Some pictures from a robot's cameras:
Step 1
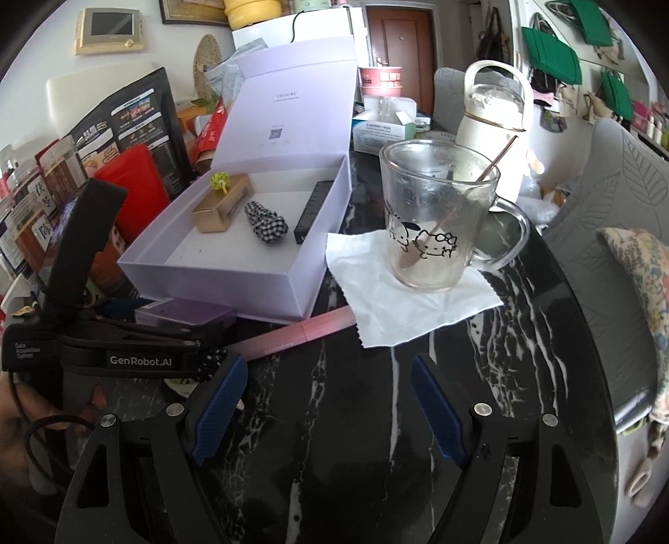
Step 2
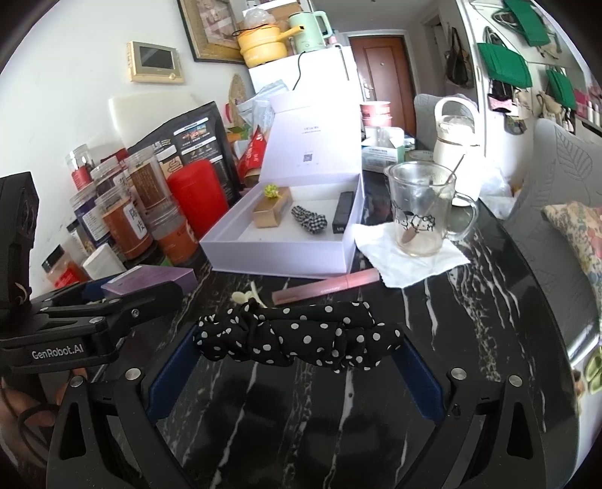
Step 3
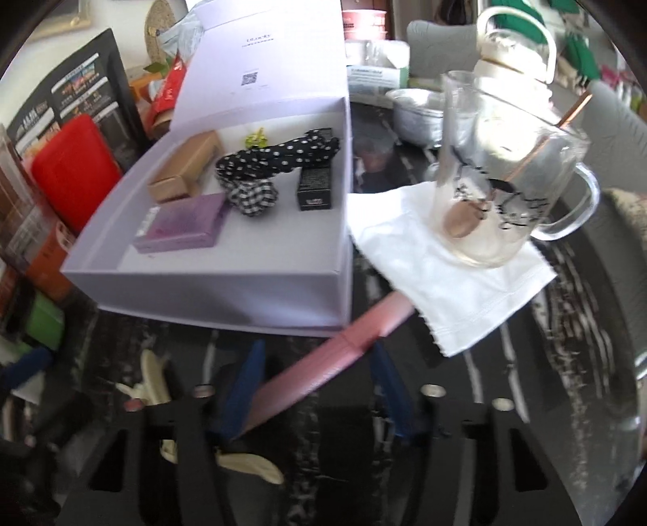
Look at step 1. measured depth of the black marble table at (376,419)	14.9 cm
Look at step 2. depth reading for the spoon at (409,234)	26.2 cm
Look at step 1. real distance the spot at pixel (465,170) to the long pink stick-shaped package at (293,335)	18.6 cm
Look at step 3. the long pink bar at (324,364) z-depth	11.5 cm
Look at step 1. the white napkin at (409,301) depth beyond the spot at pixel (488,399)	6.4 cm
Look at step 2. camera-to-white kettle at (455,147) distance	28.4 cm
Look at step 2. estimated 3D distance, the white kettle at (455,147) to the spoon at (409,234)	19.7 cm
